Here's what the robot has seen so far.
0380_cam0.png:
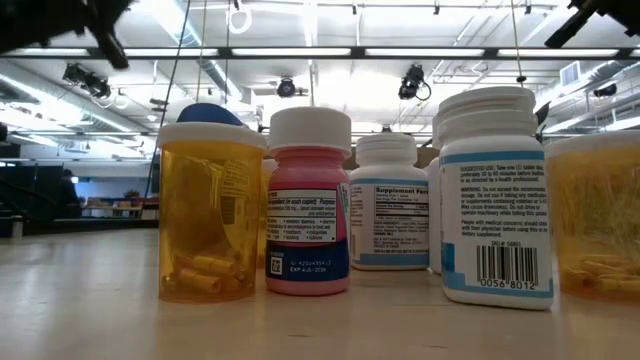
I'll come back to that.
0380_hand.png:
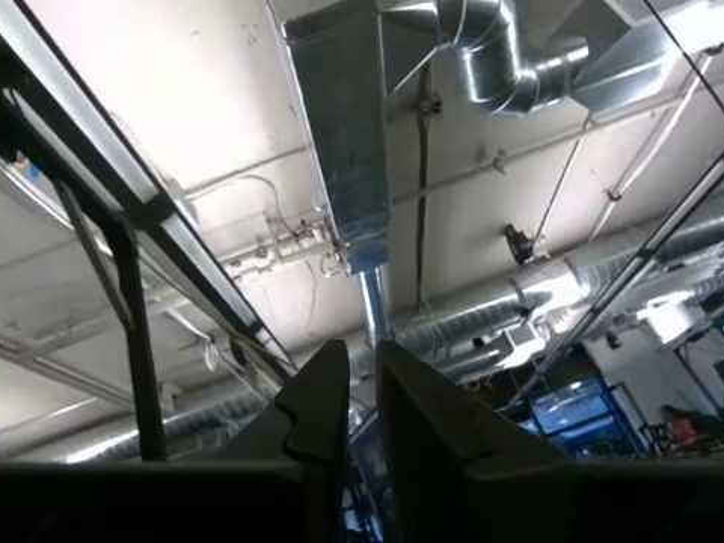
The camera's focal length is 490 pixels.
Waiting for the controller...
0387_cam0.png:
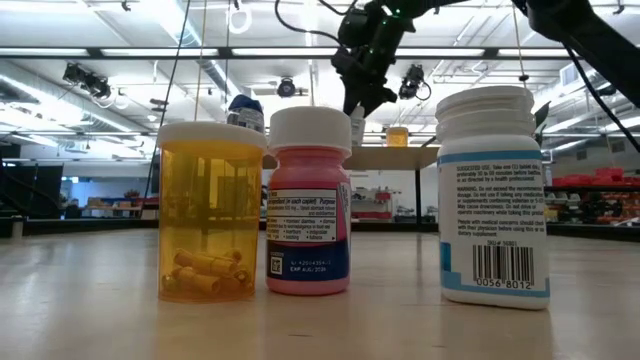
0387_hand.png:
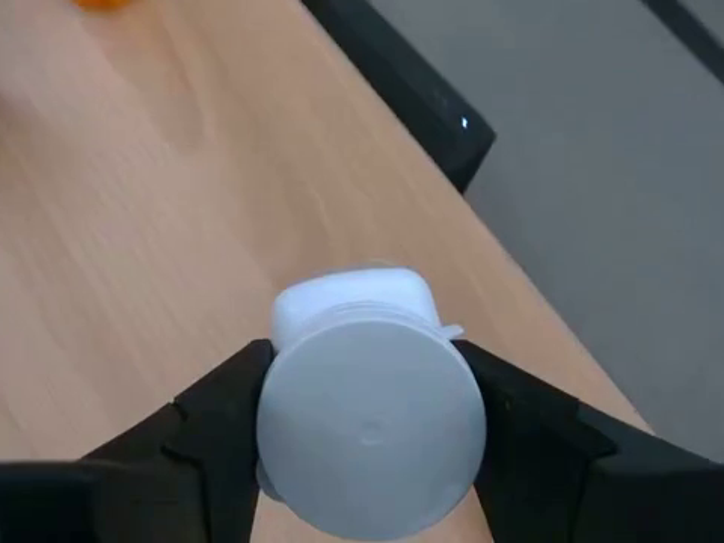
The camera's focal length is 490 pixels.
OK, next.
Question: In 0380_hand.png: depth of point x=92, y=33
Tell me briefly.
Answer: Roughly 1.49 metres from the viewpoint.

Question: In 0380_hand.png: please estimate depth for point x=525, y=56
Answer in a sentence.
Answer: Point x=525, y=56 sits about 1.84 metres away.

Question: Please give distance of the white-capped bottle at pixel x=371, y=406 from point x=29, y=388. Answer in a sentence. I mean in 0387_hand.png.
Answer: The distance is about 0.18 metres.

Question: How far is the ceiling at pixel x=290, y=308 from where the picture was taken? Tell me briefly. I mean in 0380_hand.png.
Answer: Maybe 3.31 metres.

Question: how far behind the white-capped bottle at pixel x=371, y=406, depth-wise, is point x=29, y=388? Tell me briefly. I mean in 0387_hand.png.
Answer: Roughly 0.11 metres farther from the camera.

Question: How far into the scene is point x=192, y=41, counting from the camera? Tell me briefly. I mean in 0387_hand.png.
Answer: 0.21 metres, roughly.

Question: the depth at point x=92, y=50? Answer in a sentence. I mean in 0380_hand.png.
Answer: The camera is 1.52 metres from point x=92, y=50.

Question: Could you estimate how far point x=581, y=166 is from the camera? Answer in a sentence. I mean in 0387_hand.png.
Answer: I'd estimate 1.12 metres.

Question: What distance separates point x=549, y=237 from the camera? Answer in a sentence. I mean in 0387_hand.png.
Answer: The depth is 1.10 metres.

